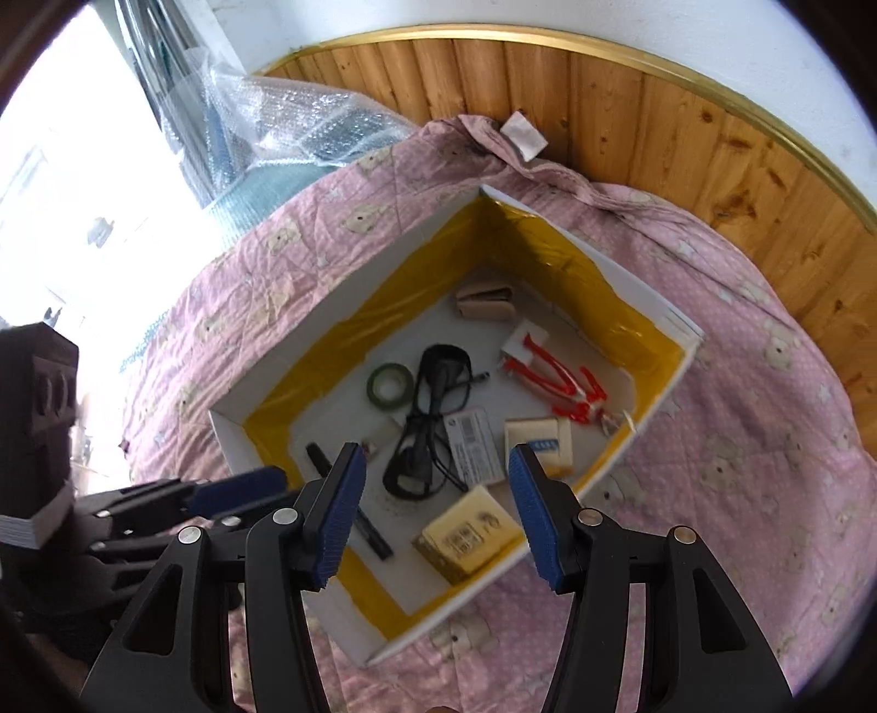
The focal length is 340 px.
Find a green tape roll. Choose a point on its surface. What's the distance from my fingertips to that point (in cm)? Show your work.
Where the fingertips would meet: pixel (438, 456), depth: about 12.9 cm
Green tape roll: pixel (390, 384), depth: about 32.6 cm
Ahead = object depth - fingertip depth = 32.6 - 12.9 = 19.7 cm
Right of the fingertips: about -4.5 cm
Down from the fingertips: about -1.6 cm
Straight-line distance = sqrt(ahead^2 + right^2 + down^2) = sqrt(19.7^2 + (-4.5)^2 + (-1.6)^2) = 20.3 cm
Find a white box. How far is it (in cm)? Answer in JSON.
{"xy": [680, 334], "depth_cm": 19.0}
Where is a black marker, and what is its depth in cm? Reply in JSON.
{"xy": [374, 537], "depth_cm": 26.4}
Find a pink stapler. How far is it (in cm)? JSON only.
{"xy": [484, 298], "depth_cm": 33.5}
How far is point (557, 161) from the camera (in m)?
0.383
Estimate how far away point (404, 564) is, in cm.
25.8
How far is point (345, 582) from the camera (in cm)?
20.0
